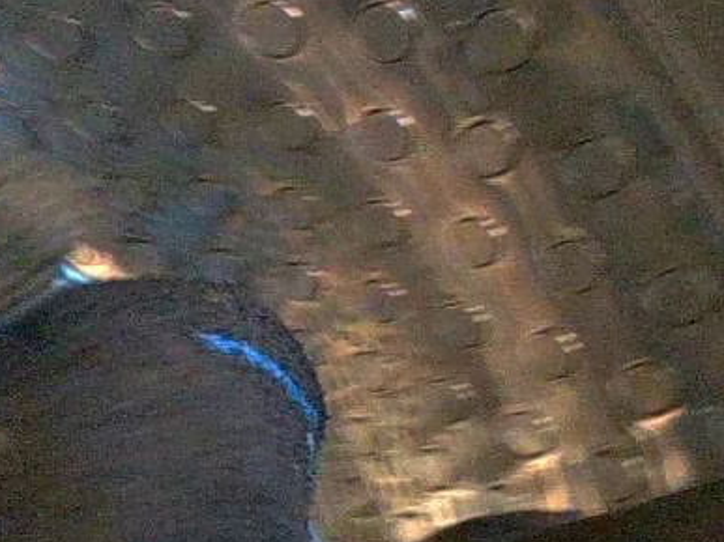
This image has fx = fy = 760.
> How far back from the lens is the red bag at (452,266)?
No red bag visible.
> Depth reading at pixel (605,326)?
29.2 cm.
> Let me know the depth of pixel (549,187).
26.8 cm.
> Any dimpled steel drum wall in view? Reply YES or NO.
YES.
